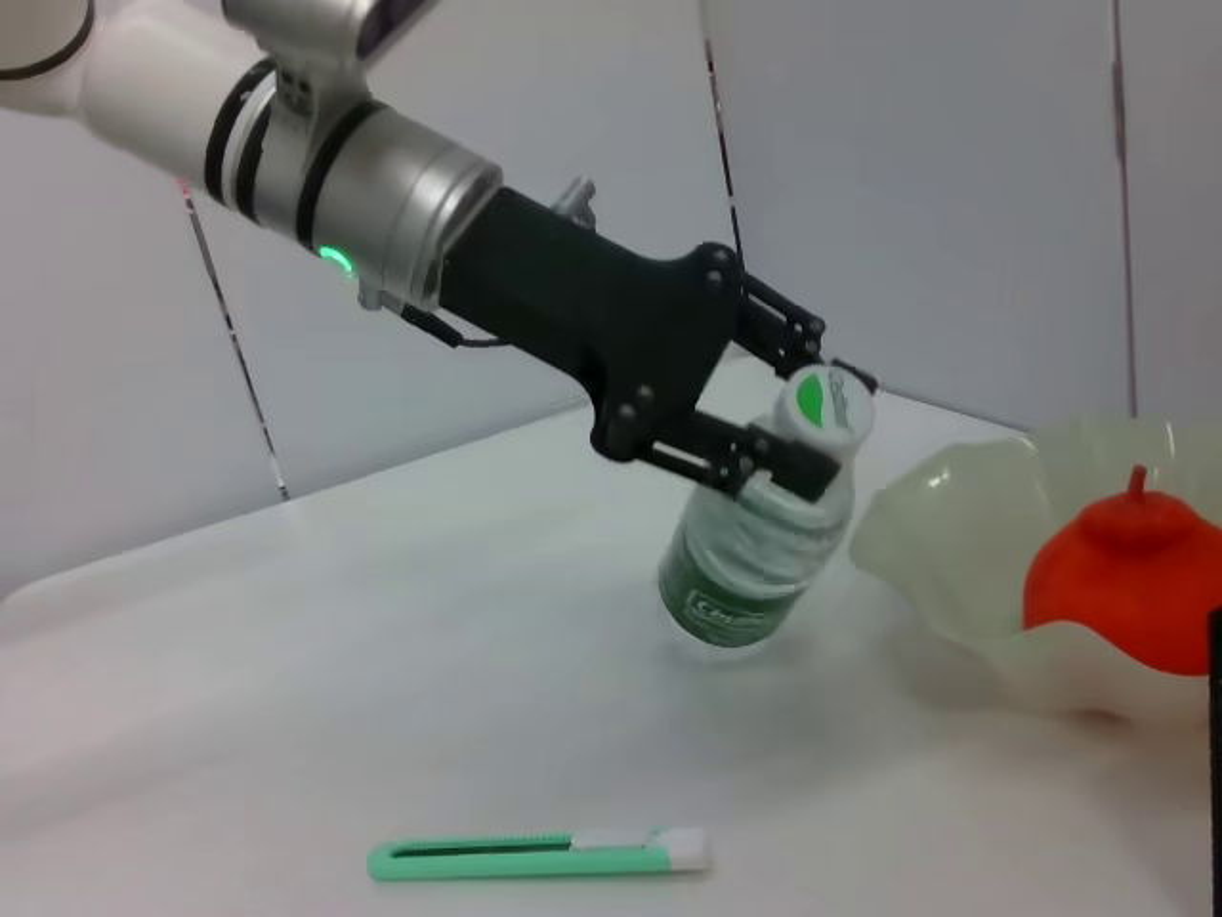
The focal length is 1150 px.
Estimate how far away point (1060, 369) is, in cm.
66.7
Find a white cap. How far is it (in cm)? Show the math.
Position in the image: (825, 405)
Endpoints: (783, 390), (871, 427)
Apparent size = √((871 - 783)² + (427 - 390)²) = 95 px
Actual size ≈ 3.4 cm
Depth = focal length × actual size / apparent size = 1150 × 3.4 / 95 = 41.2 cm
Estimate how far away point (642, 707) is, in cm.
50.4
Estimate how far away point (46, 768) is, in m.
0.556
